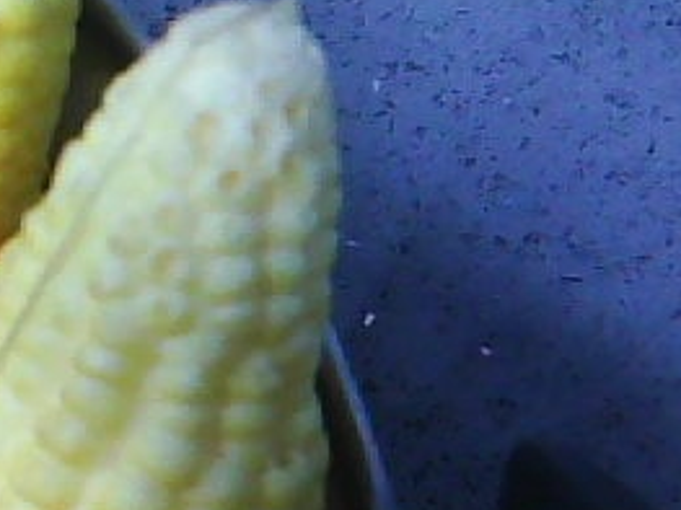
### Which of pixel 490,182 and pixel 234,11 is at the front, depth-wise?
pixel 234,11

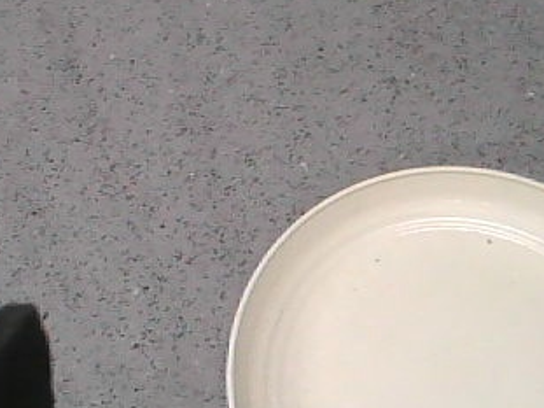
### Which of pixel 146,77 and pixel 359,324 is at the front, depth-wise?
pixel 359,324

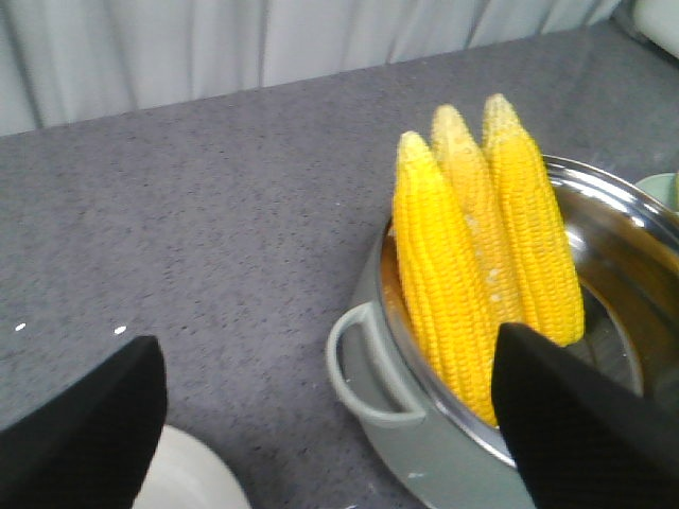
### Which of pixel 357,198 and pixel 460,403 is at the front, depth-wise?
pixel 460,403

